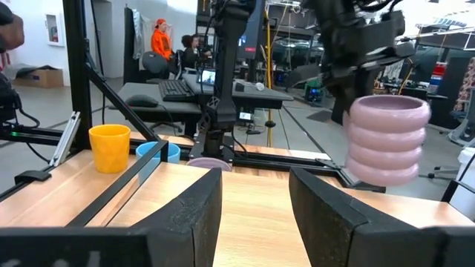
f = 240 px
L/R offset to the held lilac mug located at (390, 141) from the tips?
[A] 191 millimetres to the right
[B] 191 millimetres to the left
[A] 191 millimetres to the right
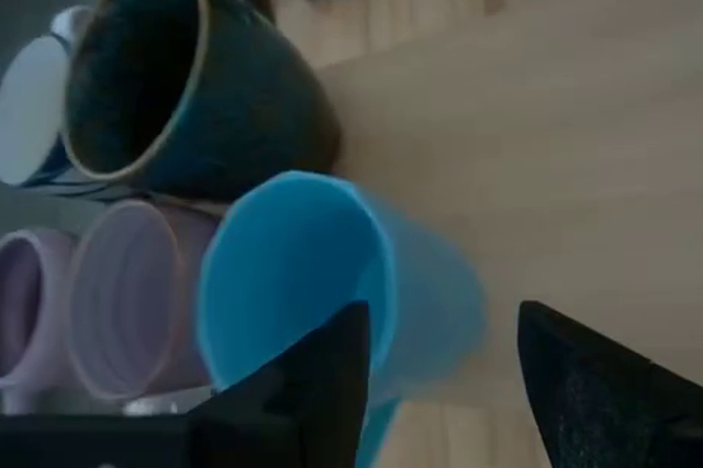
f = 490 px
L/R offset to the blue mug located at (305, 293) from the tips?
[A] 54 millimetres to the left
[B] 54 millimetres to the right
[A] 54 millimetres to the left
